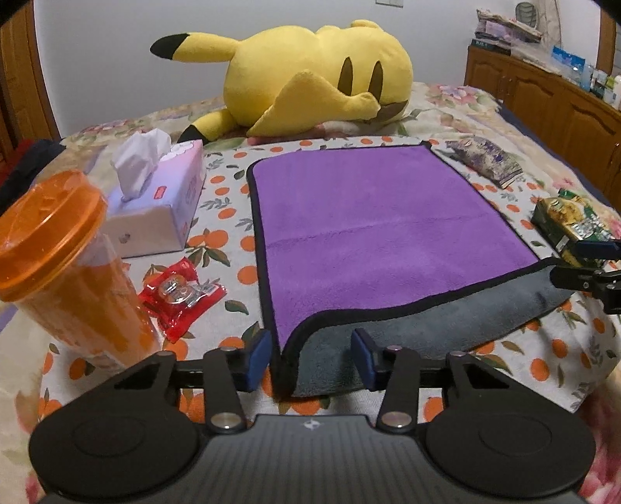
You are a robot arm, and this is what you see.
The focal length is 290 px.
Q: Point to a yellow plush.
A: (311,78)
Q: Which one is deeper in the image, the spot at pixel (424,258) or the spot at pixel (523,121)?
A: The spot at pixel (523,121).
Q: Given 500 millimetres, is the purple towel seen at (380,233) nearer the camera than that?
A: Yes.
Q: Give the 3D distance separating the spot at pixel (171,157) and the tissue box seen at (155,202). No need to be exact.
A: Approximately 96 millimetres.
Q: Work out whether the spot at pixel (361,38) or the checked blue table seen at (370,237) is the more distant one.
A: I can't spot any checked blue table.
Q: At which pixel can you see the red snack packet, and how far away, in millimeters?
A: (181,295), 218 millimetres
